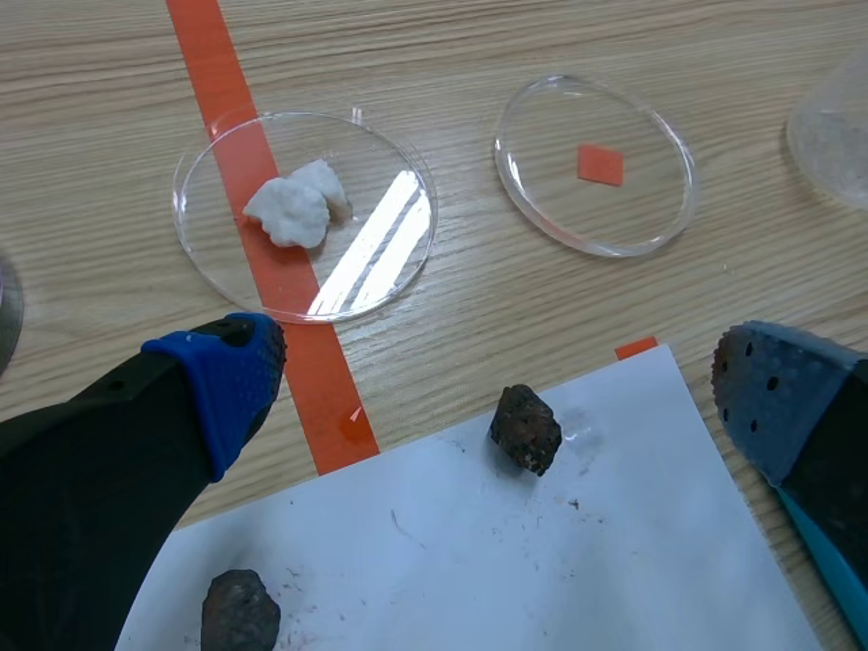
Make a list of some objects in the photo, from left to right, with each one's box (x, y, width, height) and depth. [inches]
1. white paper sheet: [117, 347, 704, 304], 7.0 in
2. clear petri dish: [174, 111, 263, 212], 7.6 in
3. dark brown rock: [201, 570, 80, 81], 5.2 in
4. white cotton ball: [243, 178, 87, 70], 7.1 in
5. white cotton ball: [289, 159, 64, 59], 7.4 in
6. dark brown rock: [490, 385, 71, 91], 6.5 in
7. clear petri dish: [495, 75, 203, 183], 9.3 in
8. clear plastic cup: [787, 45, 81, 164], 10.3 in

